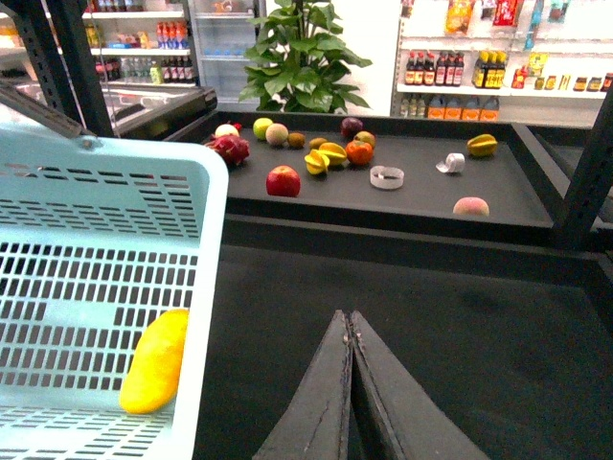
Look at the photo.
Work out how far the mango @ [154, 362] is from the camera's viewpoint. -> About 426 mm.
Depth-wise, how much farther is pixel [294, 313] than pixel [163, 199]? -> About 261 mm.
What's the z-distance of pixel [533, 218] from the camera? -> About 935 mm.
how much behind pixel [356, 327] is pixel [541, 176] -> About 932 mm.
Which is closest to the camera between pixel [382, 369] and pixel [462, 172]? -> Pixel [382, 369].
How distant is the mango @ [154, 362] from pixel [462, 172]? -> About 1033 mm.
